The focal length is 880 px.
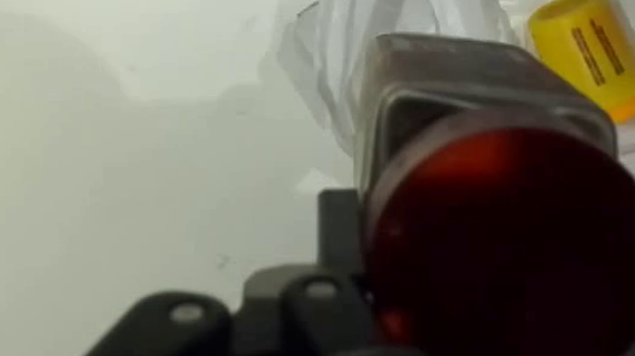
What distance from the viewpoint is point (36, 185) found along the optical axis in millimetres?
505

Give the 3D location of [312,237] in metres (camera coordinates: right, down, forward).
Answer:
(-0.003, 0.034, 0.515)

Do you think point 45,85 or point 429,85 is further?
point 45,85

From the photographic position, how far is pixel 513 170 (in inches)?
5.31

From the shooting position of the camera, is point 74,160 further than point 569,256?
Yes

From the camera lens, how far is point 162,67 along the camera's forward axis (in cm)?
46.5

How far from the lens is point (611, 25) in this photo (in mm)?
404

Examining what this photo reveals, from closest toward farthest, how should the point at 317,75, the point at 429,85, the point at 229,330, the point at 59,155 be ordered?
the point at 229,330 → the point at 429,85 → the point at 317,75 → the point at 59,155

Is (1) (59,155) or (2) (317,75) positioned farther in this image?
(1) (59,155)

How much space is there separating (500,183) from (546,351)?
0.091 ft

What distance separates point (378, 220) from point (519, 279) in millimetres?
24

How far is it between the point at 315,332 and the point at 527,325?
0.132ft

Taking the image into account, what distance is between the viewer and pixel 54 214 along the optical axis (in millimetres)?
515

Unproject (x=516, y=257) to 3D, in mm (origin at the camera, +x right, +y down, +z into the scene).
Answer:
(31, 12, 137)

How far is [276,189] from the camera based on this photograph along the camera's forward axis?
0.50 metres

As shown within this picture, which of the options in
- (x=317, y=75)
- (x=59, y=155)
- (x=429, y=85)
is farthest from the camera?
(x=59, y=155)

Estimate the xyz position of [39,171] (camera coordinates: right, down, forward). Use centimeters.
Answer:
(-15.7, -0.4, 50.0)

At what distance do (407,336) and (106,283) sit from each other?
425mm

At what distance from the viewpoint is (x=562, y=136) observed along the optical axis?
13.4 centimetres

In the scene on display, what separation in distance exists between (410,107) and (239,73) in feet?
1.02

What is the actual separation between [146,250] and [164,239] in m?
0.01

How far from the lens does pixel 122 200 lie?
0.51 metres

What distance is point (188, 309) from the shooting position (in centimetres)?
11.9
